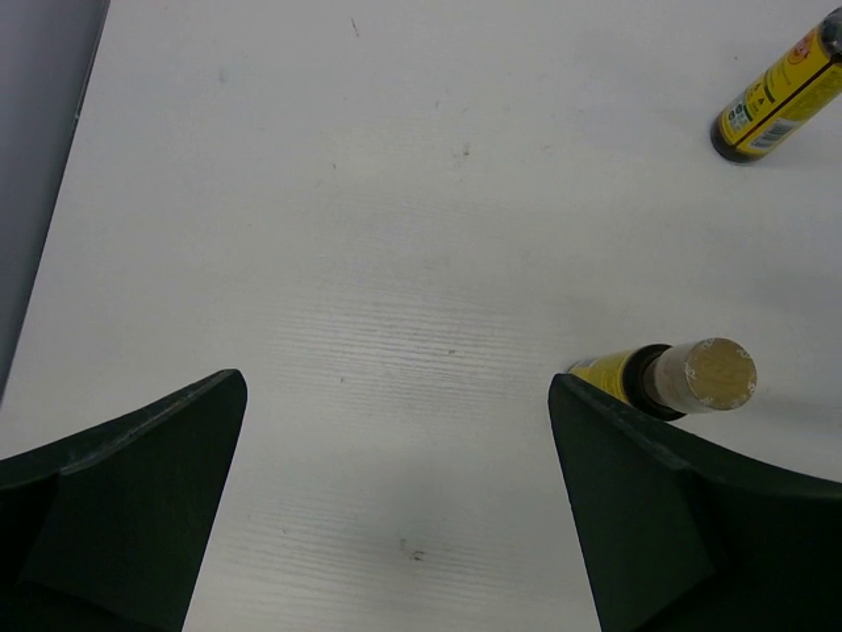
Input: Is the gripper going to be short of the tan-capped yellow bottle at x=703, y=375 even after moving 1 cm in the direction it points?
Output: yes
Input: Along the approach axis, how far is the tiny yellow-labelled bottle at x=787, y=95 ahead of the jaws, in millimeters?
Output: Around 217 mm forward.
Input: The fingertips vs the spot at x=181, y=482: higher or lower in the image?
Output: The fingertips are higher in the image.
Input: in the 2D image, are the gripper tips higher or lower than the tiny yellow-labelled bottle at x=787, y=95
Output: In the 2D image, the gripper tips appear lower than the tiny yellow-labelled bottle at x=787, y=95.
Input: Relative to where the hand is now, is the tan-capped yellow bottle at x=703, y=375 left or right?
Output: I'm going with right.
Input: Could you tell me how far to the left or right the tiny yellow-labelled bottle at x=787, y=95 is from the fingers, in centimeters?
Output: 22.6 cm right, roughly.
